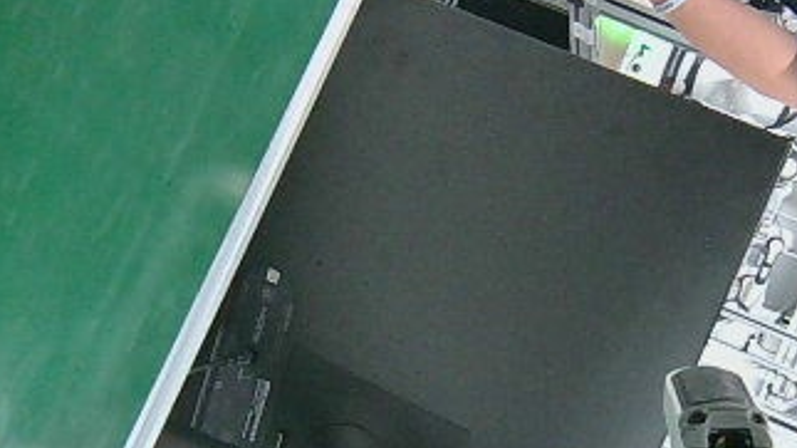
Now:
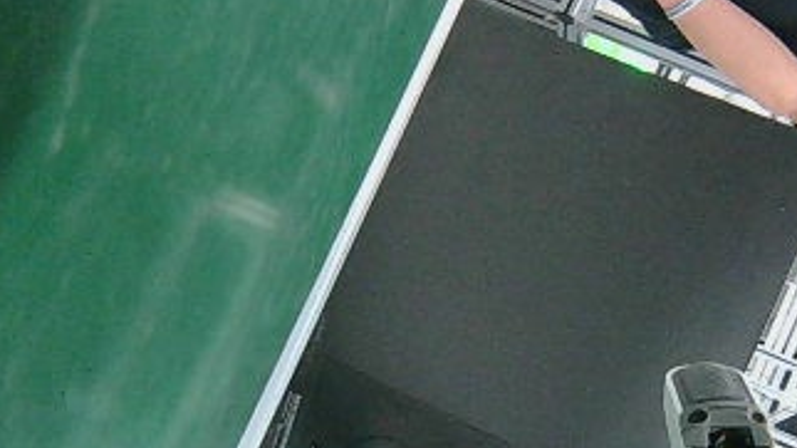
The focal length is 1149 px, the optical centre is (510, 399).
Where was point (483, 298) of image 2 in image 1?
[444, 287]
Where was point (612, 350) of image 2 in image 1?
[569, 339]
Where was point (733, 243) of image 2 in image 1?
[688, 235]
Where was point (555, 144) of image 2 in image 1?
[514, 136]
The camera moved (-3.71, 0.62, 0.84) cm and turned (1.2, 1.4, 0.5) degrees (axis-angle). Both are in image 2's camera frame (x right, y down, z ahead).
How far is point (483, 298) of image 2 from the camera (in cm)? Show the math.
In image 1: (444, 287)
Lens distortion: small
Corrected for the turn = (444, 287) rotated by (-1.2, -1.4, -0.5) degrees = (415, 312)
Disparity in x = 415 − 483 = -68 px
Pixels from centre = 415 − 510 = -95 px
Depth = (focal length × move right − pixels from centre × move ahead) ÷ disparity = (1149 × (-3.71) − (-95) × 0.84) ÷ (-68) = (-4262.79 − (-79.8)) ÷ (-68) = -4182.99 ÷ (-68) = 61.5 cm
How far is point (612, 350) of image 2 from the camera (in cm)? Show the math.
In image 1: (569, 339)
Lens distortion: small
Corrected for the turn = (569, 339) rotated by (-1.2, -1.4, -0.5) degrees = (540, 363)
Disparity in x = 540 − 612 = -72 px
Pixels from centre = 540 − 510 = 30 px
Depth = (focal length × move right − pixels from centre × move ahead) ÷ disparity = (1149 × (-3.71) − 30 × 0.84) ÷ (-72) = (-4262.79 − 25.2) ÷ (-72) = -4287.99 ÷ (-72) = 59.6 cm
